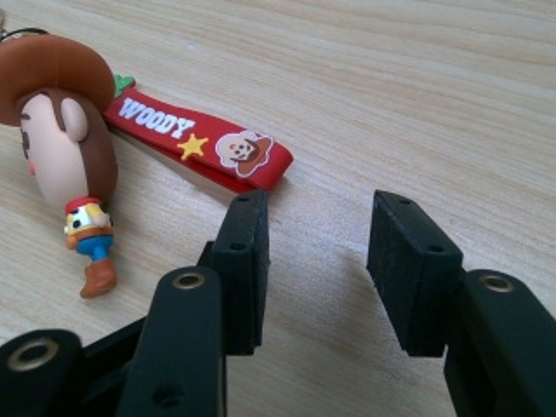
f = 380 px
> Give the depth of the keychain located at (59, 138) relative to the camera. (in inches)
It's 4.1 in away.
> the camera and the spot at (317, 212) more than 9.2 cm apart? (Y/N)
Y
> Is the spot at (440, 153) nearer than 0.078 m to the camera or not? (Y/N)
N
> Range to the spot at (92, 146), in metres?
0.107 m, roughly.
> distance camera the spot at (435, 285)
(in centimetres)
Looks like 6.9 cm.
